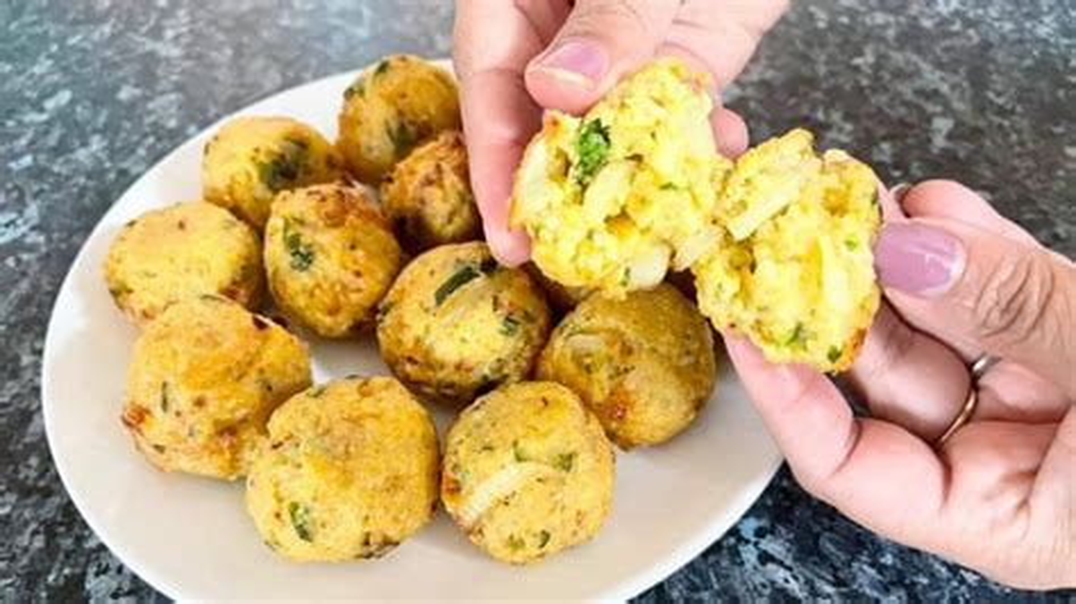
Estimate the true distance between the green herb fleck located at (x=591, y=151) and the fried rice ball located at (x=795, y=253). Report lengths in centimeters. No need to be exact.
=> 5 cm
How far is the green herb fleck located at (x=591, y=151) from me, looking through this camera? Report lengths in centimeters. No need to be exact.
=> 38 cm
Is the camera closer to the surface at (x=545, y=178) than to the surface at (x=984, y=164)?
=> yes
